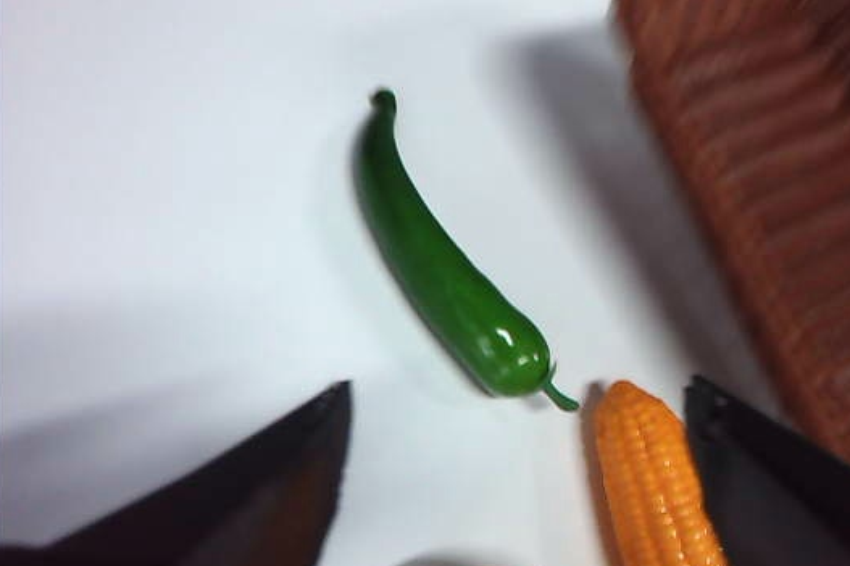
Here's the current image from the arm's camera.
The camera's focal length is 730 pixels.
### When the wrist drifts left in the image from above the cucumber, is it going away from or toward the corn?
away from

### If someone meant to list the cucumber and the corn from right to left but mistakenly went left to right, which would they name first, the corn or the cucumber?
the cucumber

